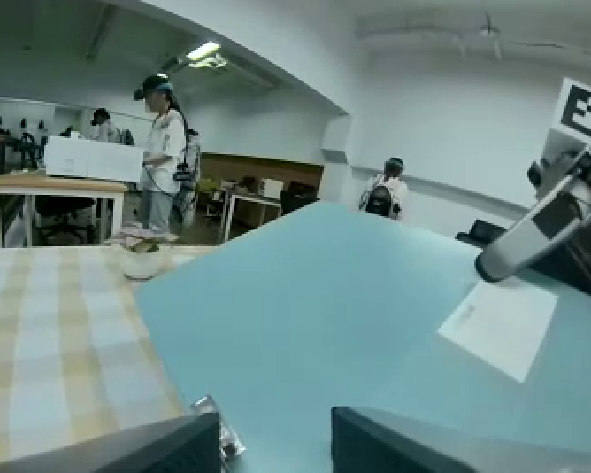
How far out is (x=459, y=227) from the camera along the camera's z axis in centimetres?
272.1

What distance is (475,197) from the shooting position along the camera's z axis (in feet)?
8.60

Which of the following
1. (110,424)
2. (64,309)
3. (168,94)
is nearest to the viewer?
(110,424)

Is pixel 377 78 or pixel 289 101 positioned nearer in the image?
pixel 377 78

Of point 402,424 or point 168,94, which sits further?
point 168,94

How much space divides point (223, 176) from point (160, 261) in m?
5.48

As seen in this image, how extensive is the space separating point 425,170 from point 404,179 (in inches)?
11.62

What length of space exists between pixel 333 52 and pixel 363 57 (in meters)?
0.59

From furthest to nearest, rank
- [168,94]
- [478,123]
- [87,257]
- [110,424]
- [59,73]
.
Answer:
[59,73] > [478,123] > [168,94] > [87,257] > [110,424]

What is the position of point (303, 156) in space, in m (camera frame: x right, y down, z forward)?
(0.132, -1.235, 4.120)

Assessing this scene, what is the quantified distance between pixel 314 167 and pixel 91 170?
10.237ft

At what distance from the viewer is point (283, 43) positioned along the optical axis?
241.8cm

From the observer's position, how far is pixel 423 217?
9.770ft

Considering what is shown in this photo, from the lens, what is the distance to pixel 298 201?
10.139 feet

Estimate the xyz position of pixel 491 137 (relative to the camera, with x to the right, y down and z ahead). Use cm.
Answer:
(201.2, -107.1, 243.4)

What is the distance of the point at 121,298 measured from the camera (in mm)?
268

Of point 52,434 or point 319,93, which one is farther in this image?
point 319,93

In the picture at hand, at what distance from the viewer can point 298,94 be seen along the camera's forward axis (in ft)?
13.79

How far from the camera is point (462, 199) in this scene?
2.71 meters

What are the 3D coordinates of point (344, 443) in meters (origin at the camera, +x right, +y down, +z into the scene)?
(0.022, 0.084, 0.090)

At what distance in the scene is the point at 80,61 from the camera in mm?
4257

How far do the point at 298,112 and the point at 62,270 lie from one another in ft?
14.50

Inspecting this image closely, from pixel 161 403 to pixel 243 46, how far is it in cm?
274.8
